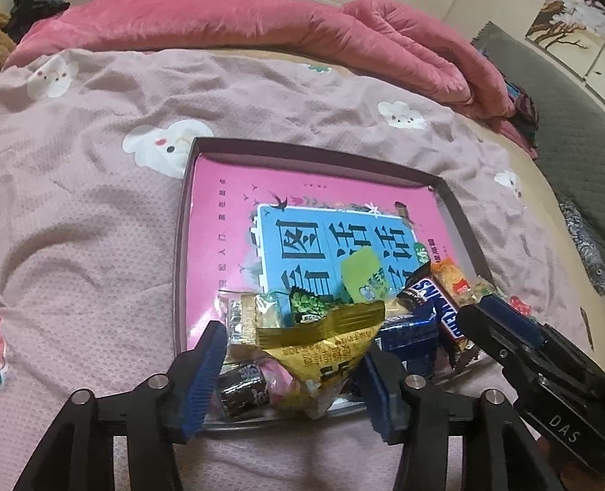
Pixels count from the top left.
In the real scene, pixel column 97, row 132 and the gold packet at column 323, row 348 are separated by 29.6cm, point to point.
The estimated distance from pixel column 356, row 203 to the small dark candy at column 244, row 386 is 20.8cm.
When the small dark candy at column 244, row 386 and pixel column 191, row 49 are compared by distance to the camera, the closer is the small dark candy at column 244, row 386.
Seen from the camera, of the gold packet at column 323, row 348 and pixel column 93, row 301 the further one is pixel column 93, row 301.
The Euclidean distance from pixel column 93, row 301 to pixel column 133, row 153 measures 14.3cm.
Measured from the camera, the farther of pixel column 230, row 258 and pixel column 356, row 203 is pixel column 356, row 203.
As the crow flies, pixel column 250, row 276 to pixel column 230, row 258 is 2.1cm.
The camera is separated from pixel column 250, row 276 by 20.2cm.
